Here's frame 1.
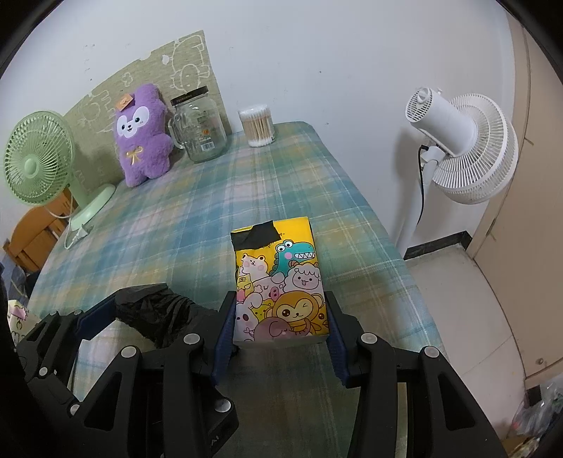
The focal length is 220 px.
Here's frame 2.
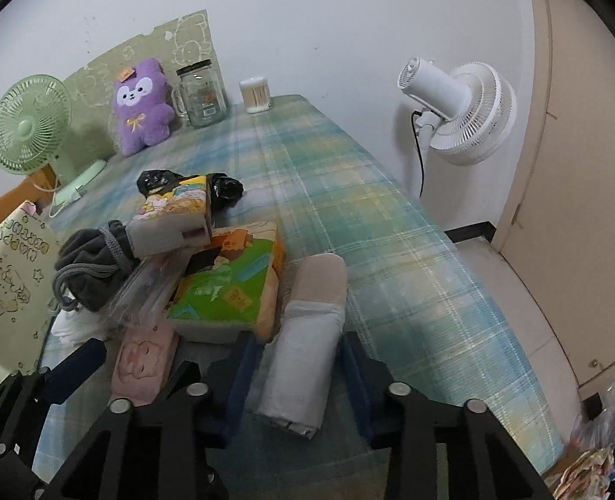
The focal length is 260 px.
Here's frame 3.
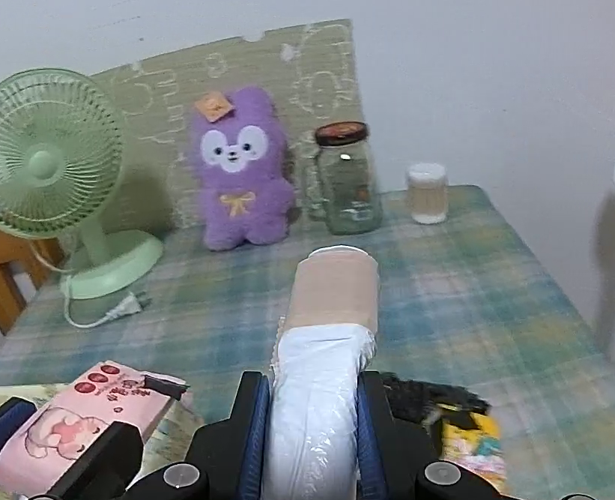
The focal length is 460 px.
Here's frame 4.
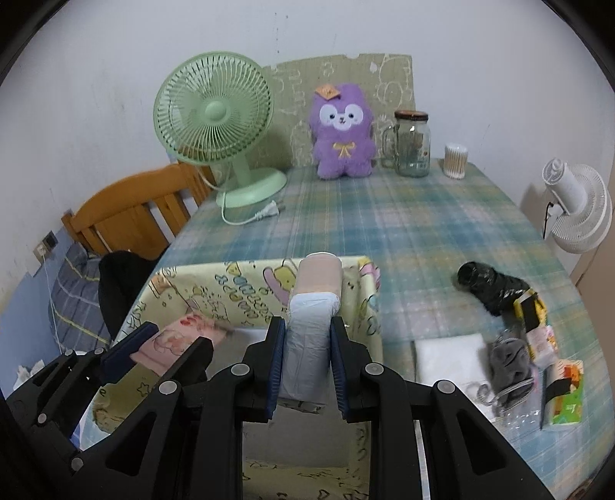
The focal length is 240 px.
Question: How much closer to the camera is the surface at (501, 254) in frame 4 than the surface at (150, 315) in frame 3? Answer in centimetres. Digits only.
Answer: 28.4

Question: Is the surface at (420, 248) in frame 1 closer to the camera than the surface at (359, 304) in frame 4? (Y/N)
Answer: N

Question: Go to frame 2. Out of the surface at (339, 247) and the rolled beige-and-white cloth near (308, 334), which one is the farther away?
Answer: surface at (339, 247)

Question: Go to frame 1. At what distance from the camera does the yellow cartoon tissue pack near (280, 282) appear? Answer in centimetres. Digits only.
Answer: 11.1

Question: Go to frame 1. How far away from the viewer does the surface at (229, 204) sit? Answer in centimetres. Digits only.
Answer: 25.6

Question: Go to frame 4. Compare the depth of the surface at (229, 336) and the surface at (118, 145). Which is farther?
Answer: surface at (118, 145)

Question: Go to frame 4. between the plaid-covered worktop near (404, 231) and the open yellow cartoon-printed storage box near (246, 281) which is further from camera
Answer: plaid-covered worktop

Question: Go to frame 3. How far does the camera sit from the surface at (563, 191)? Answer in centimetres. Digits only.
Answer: 72.7

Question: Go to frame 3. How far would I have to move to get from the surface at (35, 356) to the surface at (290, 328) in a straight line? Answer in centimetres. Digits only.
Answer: 50.8

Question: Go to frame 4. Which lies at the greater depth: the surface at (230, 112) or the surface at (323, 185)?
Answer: surface at (323, 185)

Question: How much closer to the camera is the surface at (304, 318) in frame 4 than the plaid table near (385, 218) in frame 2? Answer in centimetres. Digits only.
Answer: 7.0

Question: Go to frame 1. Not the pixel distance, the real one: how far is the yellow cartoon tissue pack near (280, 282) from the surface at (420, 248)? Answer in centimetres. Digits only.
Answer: 106.4

